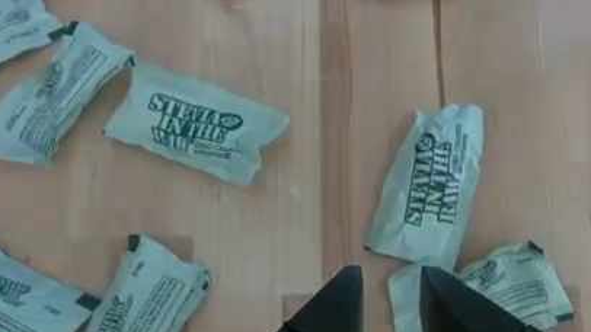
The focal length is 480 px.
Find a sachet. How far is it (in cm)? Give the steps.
Pixel: (428, 184)
Edge pixels: (408, 261), (451, 104)
Size in the image = sqrt((451 - 408)^2 + (261 - 104)^2) = 163 px
True size: about 5.8 cm
Distance from the camera = focal length * true size / size in the image = 480 * 5.8 / 163 = 17.1 cm
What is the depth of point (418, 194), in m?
0.16
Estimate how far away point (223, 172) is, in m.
0.16
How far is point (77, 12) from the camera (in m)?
0.18
